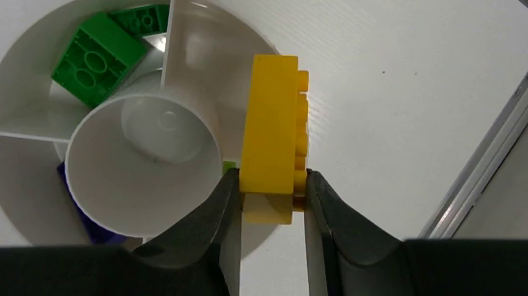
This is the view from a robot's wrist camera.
An arrow in the image starts at the yellow lego at pixel 275,149 and ends at the green lego at pixel 101,53. Ignoring vertical movement, which way does it point, left or right?
A: left B: right
A
Would the green lego at pixel 101,53 need a longer hook than the yellow lego at pixel 275,149 to pull it in to the camera?
A: yes B: no
A
Which of the green lego at pixel 101,53 or the yellow lego at pixel 275,149 does not have the other one to its right, from the camera's view?
A: the green lego B: the yellow lego
B
If the screen darkens row by row starting at the top, which of the yellow lego at pixel 275,149 or the green lego at pixel 101,53 goes dark first?
A: the green lego B: the yellow lego
A
